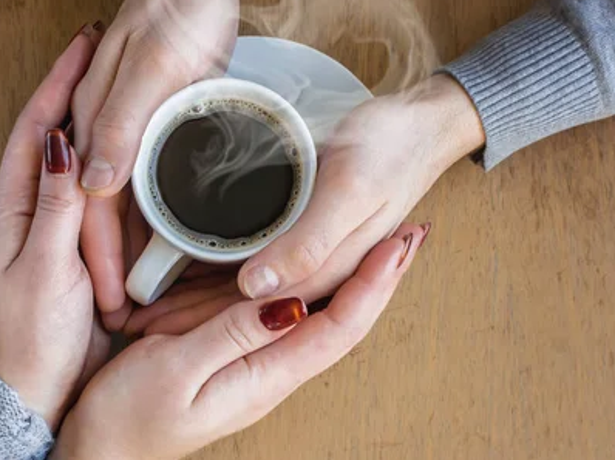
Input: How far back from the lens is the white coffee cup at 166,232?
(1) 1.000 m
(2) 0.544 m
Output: (2) 0.544 m
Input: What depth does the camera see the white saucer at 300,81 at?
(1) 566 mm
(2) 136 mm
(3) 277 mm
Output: (1) 566 mm
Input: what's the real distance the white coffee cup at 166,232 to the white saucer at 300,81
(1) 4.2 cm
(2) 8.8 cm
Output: (2) 8.8 cm
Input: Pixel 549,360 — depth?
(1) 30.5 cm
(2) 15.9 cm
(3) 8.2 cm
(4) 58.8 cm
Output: (4) 58.8 cm
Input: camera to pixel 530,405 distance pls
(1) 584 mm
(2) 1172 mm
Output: (1) 584 mm
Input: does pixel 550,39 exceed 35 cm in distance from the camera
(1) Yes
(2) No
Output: (1) Yes
